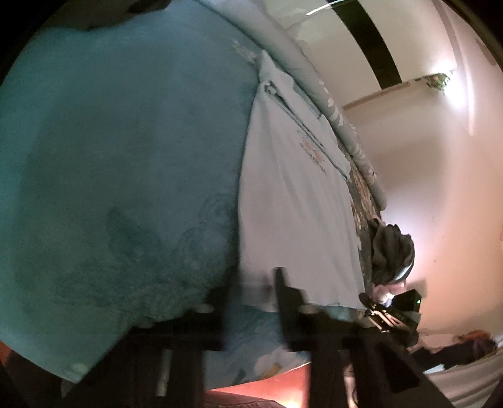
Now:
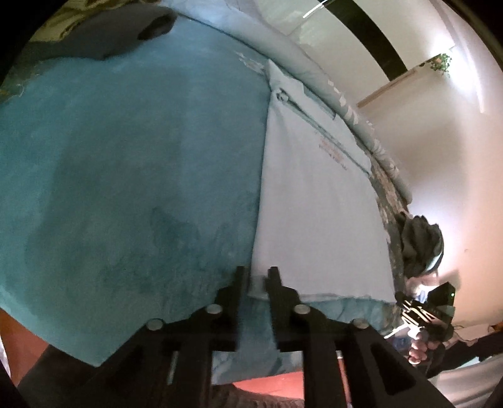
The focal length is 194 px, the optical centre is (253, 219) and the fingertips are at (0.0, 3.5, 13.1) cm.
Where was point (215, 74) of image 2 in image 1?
[203, 59]
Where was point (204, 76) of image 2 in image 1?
[190, 60]
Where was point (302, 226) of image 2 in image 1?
[274, 233]
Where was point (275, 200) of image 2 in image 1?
[248, 204]
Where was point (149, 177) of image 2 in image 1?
[111, 175]
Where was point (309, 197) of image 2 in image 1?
[284, 200]
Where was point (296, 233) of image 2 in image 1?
[267, 241]
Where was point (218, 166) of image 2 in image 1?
[190, 163]
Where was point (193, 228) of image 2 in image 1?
[155, 234]
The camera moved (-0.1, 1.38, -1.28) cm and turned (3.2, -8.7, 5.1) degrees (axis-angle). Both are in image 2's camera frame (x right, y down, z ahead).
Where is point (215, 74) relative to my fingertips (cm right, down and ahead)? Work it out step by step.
Same point in image 1: (203, 59)
Lens distortion: too large to triangulate
Estimated depth ≈ 21.9 cm
Right of the camera ≈ -5.6 cm
Down from the camera ≈ -21.2 cm
From the fingertips = (right, down, depth) - fingertips = (-5.6, -21.2, 21.9) - (0.0, 3.5, 13.1) = (-5.6, -24.7, 8.8) cm
Would closing now pinch that exact spot? no
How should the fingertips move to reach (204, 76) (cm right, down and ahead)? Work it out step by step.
Same point in image 1: (190, 60)
Lens distortion: too large to triangulate
Estimated depth ≈ 20.0 cm
Right of the camera ≈ -6.5 cm
Down from the camera ≈ -19.1 cm
From the fingertips = (right, down, depth) - fingertips = (-6.5, -19.1, 20.0) - (0.0, 3.5, 13.1) = (-6.5, -22.6, 6.9) cm
Would closing now pinch that exact spot? no
